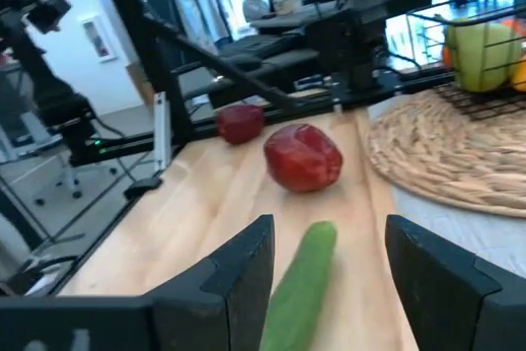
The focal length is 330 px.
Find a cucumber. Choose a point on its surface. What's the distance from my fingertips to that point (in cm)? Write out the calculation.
Where the fingertips would meet: at (335, 226), depth ≈ 10.9 cm
Cucumber: at (298, 283), depth ≈ 23.0 cm
Ahead = object depth − fingertip depth = 23.0 − 10.9 = 12.1 cm
Right of the fingertips ≈ -1.4 cm
Down from the fingertips ≈ 6.1 cm
Straight-line distance = √(ahead² + right² + down²) = √(12.1² + (-1.4)² + 6.1²) = 13.6 cm
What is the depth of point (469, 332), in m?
0.06
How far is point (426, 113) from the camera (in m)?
0.47
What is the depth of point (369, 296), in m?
0.24
